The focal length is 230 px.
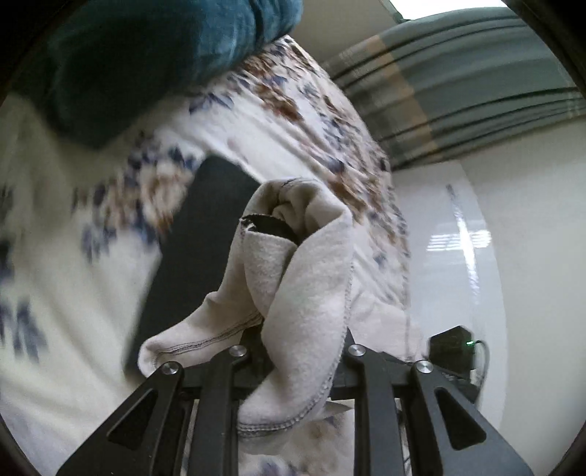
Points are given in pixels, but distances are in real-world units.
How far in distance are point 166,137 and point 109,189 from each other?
0.106 metres

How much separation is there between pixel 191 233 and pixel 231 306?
0.138m

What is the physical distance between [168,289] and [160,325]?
3.8 centimetres

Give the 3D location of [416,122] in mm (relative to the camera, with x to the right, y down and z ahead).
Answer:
(690, -715, 974)

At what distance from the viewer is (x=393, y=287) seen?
0.702 m

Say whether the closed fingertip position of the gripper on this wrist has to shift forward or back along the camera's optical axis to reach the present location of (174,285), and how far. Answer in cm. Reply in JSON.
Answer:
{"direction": "forward", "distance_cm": 7.0}

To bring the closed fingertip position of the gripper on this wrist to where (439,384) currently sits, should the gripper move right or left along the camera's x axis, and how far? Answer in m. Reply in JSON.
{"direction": "right", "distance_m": 0.056}

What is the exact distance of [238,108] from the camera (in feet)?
1.109

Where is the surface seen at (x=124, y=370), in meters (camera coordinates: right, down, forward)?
(-0.169, 0.121, 0.148)

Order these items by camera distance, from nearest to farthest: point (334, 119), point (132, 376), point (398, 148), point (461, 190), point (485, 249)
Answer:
point (132, 376), point (334, 119), point (485, 249), point (461, 190), point (398, 148)

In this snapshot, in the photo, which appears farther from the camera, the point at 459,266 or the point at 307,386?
the point at 459,266

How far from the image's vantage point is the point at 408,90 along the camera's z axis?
82.9 cm

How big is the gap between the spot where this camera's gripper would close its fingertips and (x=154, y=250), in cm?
17.1

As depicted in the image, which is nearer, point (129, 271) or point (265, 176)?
point (129, 271)

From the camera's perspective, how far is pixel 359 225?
573mm

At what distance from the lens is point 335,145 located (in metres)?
0.586

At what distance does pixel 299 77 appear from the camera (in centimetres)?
53.6

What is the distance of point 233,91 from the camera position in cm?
33.5

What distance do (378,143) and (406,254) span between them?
0.702 m

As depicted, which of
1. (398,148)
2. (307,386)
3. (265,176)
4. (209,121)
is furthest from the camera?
(398,148)

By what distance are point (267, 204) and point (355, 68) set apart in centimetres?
112.9

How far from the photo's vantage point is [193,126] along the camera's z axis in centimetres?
26.4

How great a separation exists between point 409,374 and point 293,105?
0.567 meters

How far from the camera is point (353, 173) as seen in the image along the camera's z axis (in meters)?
0.625

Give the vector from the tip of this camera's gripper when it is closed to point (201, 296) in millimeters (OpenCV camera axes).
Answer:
(-97, 15, 84)

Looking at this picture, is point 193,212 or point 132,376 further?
point 193,212

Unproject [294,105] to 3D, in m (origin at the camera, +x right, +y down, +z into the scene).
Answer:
(-0.001, -0.353, 0.471)
